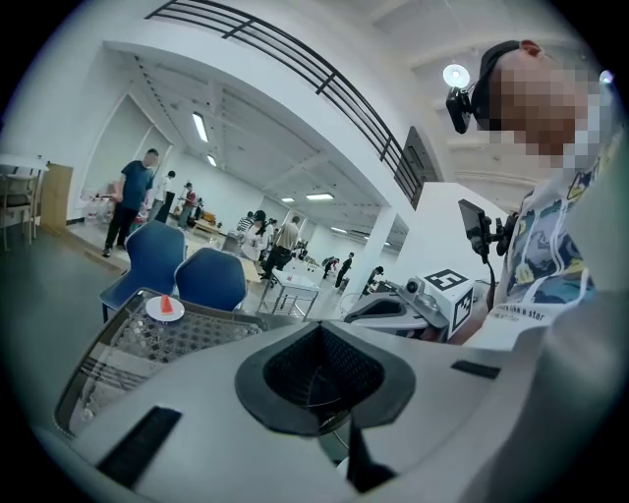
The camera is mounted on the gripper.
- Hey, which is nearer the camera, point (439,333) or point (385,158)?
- Point (439,333).
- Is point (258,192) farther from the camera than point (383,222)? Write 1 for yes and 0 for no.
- 1
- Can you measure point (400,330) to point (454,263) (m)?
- 3.18 m.
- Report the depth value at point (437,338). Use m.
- 0.14 m.
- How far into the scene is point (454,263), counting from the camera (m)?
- 2.16 m.
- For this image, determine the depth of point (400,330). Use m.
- 0.15 m.
